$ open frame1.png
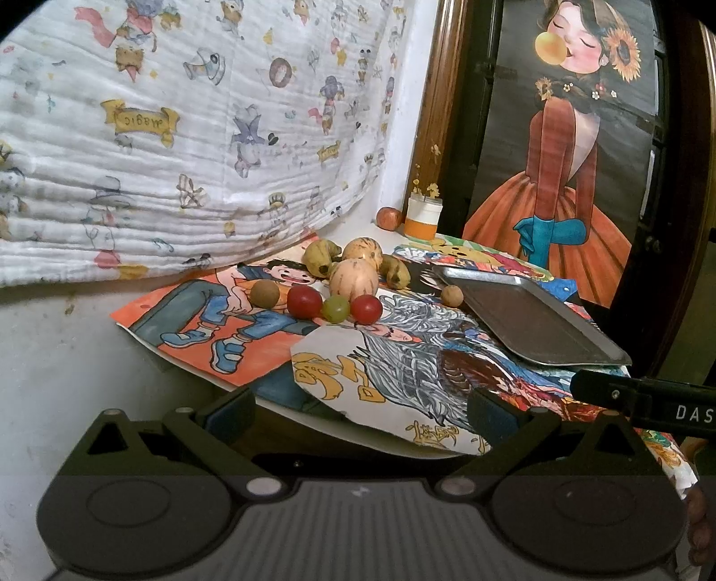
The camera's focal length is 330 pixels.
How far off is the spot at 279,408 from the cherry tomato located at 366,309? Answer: Roughly 5.5 inches.
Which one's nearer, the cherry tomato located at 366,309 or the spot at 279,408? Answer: The spot at 279,408 is nearer.
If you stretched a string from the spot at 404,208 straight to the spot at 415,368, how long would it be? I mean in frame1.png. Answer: My estimate is 26.7 inches.
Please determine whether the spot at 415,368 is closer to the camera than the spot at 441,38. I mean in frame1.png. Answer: Yes.
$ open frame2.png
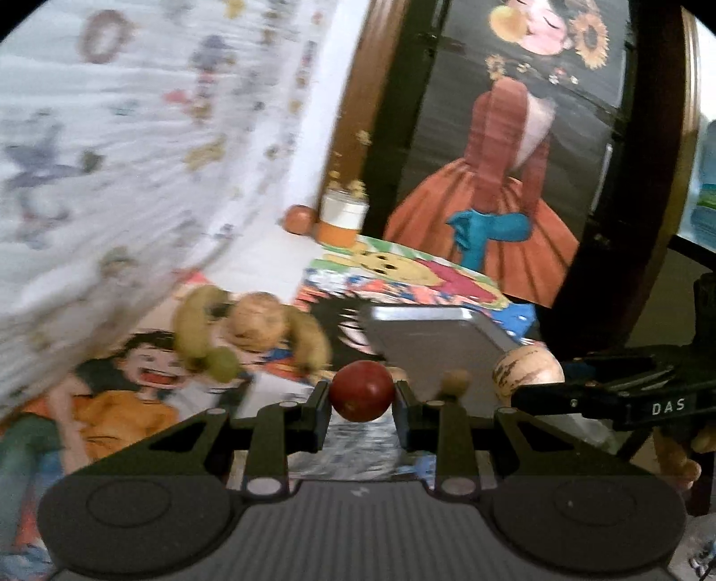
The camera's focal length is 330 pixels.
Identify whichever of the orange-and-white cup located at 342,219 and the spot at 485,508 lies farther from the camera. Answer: Looks like the orange-and-white cup located at 342,219.
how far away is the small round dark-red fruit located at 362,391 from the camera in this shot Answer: Close to 5.4 inches.
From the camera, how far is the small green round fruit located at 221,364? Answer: 9.2 inches, roughly.
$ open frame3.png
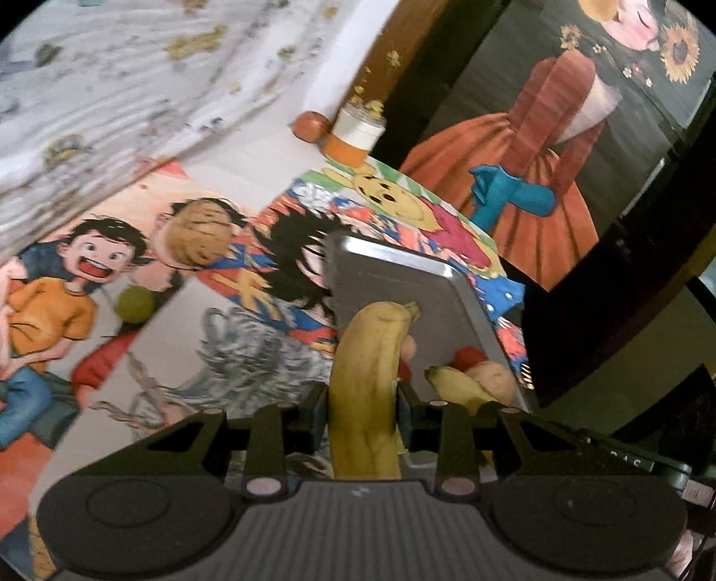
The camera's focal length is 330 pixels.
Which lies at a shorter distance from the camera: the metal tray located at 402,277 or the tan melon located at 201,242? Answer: The tan melon, it seems.
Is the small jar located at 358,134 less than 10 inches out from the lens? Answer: No.
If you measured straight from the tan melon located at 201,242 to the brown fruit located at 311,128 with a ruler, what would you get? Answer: Best guess: 16.4 inches.
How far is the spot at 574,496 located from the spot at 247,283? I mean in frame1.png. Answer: 13.4 inches or so.
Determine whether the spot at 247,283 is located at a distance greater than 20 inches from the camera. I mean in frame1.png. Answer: No.
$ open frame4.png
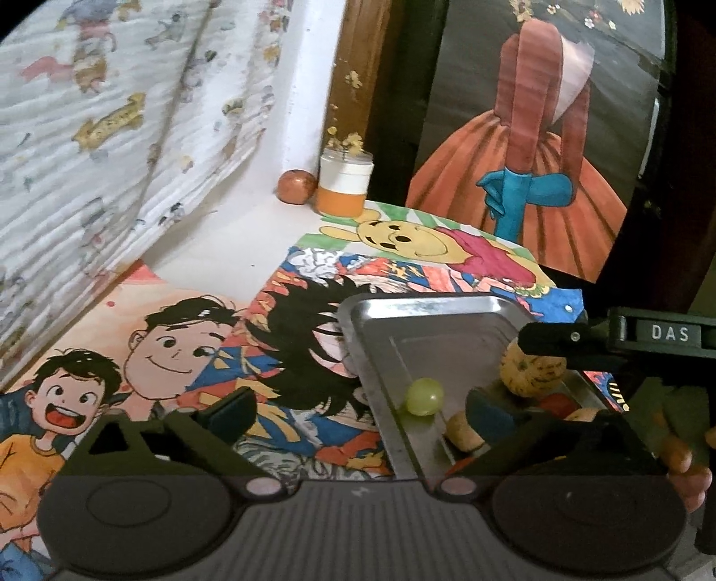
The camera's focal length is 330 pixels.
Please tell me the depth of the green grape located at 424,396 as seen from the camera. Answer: Looks like 8.1 inches.
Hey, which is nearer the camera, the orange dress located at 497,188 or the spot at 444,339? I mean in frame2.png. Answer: The spot at 444,339 is closest.
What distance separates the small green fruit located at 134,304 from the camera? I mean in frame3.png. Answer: Approximately 7.1 inches.
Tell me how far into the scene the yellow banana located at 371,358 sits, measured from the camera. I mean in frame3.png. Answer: About 5.9 inches.
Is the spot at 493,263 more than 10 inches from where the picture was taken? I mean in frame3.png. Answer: Yes.
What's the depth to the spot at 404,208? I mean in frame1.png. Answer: Roughly 33.2 inches from the viewpoint.
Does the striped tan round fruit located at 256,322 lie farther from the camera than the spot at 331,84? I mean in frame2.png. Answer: No.
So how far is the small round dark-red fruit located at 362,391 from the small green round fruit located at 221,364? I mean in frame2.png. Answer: Close to 5.6 inches.
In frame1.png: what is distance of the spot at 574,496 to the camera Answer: 1.9 inches.
